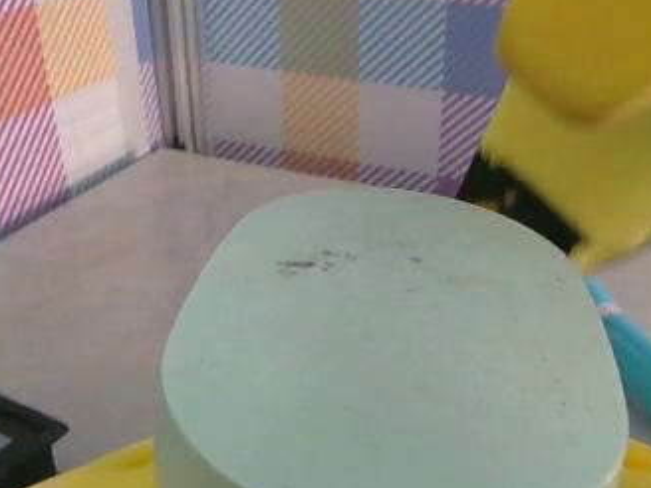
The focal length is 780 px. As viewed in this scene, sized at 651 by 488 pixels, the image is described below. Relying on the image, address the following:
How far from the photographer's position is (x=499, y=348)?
0.06 m

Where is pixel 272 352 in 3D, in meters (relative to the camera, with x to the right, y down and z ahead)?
(-0.004, 0.008, 0.062)

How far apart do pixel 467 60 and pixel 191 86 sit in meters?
0.30

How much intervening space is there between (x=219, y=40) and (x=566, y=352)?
2.642 ft

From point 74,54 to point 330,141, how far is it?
10.45 inches

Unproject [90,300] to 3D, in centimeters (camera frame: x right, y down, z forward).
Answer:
(-16.4, 3.9, 56.4)

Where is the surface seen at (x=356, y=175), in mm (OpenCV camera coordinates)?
(34, -73, 827)

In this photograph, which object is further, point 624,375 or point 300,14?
point 300,14

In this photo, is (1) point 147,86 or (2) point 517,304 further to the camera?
(1) point 147,86

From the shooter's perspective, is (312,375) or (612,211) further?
(612,211)

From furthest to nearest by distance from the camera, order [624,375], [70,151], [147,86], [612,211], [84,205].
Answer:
[147,86] → [70,151] → [84,205] → [624,375] → [612,211]

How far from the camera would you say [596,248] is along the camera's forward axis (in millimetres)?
137

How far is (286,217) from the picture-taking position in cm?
8.0

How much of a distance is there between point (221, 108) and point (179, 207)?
0.21 m

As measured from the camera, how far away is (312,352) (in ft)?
0.20

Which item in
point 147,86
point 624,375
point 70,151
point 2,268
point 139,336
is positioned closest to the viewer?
point 624,375

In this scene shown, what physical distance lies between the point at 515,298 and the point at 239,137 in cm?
81.8

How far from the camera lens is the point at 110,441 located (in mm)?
439

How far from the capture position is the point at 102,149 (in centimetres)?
78.6

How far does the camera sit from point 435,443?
5.5 centimetres

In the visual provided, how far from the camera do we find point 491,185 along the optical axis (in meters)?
0.14

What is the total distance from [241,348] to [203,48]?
81.5cm

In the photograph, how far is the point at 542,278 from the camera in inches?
2.91
